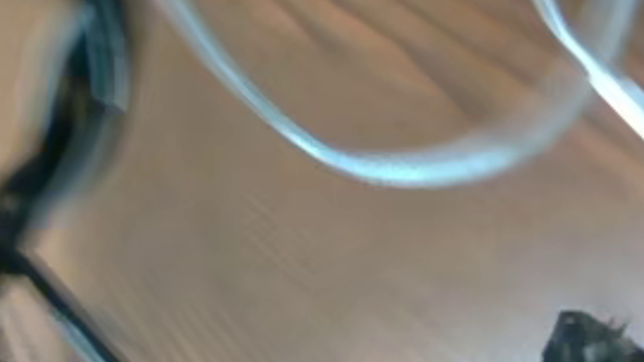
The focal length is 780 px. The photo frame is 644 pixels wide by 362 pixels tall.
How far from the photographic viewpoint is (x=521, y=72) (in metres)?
0.288

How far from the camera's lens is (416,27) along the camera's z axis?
322mm

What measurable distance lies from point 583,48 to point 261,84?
0.521ft

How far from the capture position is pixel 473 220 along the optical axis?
293 mm

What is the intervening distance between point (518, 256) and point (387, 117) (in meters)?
0.080

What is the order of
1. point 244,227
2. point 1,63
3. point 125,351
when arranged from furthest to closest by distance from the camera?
point 1,63 > point 125,351 > point 244,227

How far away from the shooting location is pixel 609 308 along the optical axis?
258mm

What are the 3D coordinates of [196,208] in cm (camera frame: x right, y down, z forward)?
(-6.6, 1.4, 39.9)

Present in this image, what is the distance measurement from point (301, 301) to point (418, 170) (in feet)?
0.261

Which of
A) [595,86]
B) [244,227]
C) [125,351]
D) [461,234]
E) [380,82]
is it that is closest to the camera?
[595,86]

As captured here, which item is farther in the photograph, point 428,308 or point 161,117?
point 161,117

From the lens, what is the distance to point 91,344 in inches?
17.51

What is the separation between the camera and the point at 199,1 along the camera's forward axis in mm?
422

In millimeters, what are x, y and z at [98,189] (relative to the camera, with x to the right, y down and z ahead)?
(-136, 5, 461)

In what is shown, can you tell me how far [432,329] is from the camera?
29.9 cm

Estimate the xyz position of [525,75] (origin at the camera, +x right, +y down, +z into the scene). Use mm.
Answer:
(72, -39, 287)

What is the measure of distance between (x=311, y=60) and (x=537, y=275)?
0.472ft

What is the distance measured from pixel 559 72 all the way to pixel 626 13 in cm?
2.9

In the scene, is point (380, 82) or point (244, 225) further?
point (244, 225)

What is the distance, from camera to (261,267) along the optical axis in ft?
1.188

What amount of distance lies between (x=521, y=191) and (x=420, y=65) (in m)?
0.068

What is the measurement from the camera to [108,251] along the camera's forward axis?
447 millimetres

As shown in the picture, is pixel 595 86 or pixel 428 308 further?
pixel 428 308
